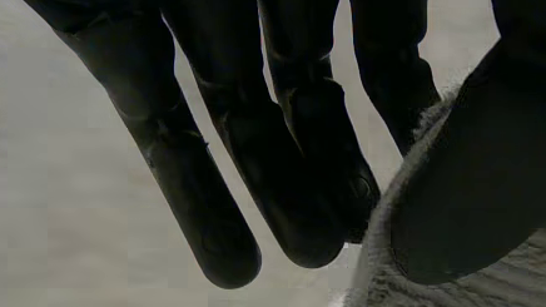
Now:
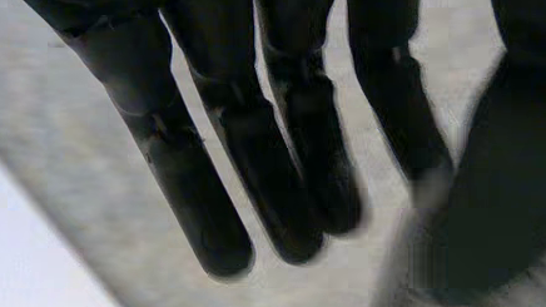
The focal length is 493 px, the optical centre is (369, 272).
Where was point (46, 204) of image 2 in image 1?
out of view
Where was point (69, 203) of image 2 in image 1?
out of view
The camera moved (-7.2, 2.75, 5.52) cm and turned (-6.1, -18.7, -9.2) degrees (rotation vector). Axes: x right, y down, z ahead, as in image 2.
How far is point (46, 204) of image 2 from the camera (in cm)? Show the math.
Match in image 1: out of view, so can't triangulate
Estimated depth ≈ 52.4 cm
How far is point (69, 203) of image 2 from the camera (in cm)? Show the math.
Match in image 1: out of view, so can't triangulate
Estimated depth ≈ 52.7 cm
